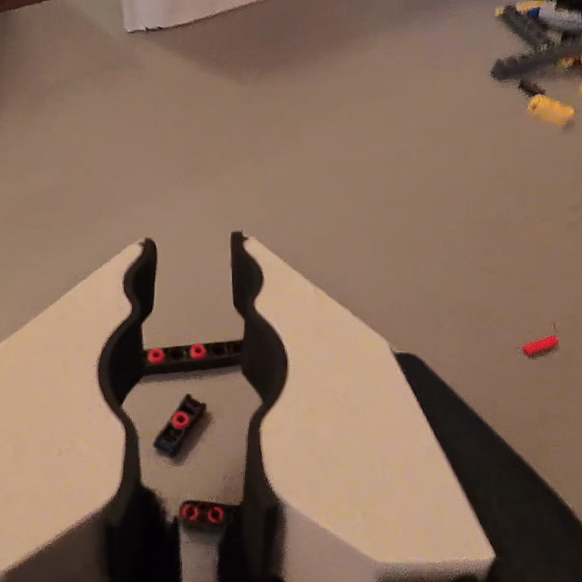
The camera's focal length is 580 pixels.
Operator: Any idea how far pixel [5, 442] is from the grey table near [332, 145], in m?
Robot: 0.269 m.
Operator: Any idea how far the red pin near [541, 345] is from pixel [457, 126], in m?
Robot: 0.146 m.
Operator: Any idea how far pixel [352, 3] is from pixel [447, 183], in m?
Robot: 0.176 m.
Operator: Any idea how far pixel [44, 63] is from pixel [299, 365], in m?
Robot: 0.303 m.
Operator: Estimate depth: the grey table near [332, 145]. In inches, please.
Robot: 12.5 in.
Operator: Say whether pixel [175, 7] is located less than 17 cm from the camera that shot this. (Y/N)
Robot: N.
